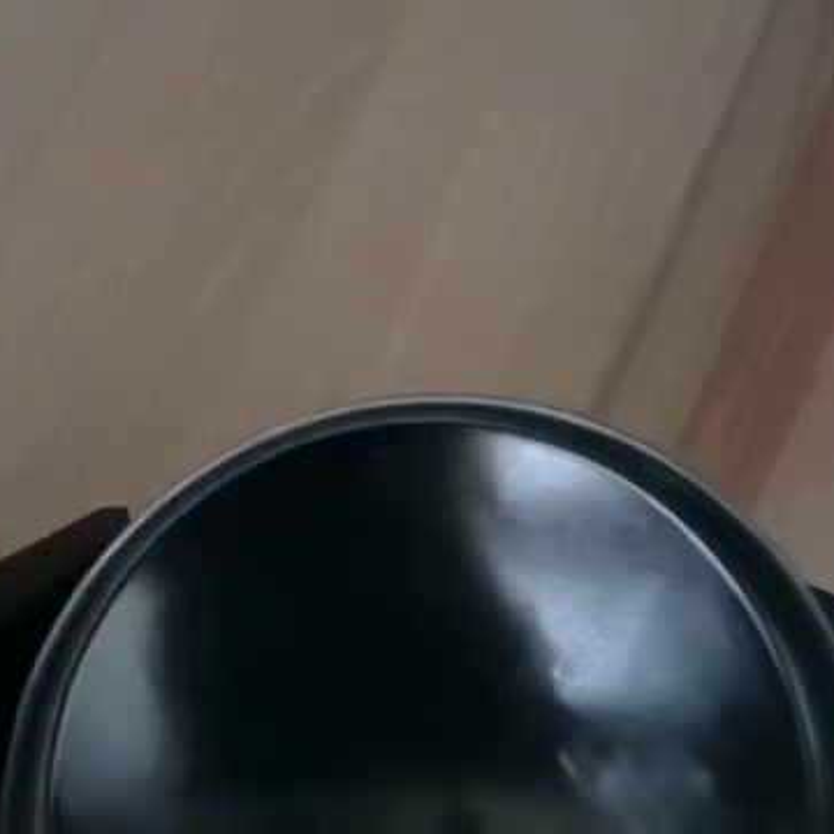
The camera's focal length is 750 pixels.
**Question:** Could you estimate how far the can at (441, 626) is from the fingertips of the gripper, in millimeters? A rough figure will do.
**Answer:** Around 38 mm to the can at (441, 626).

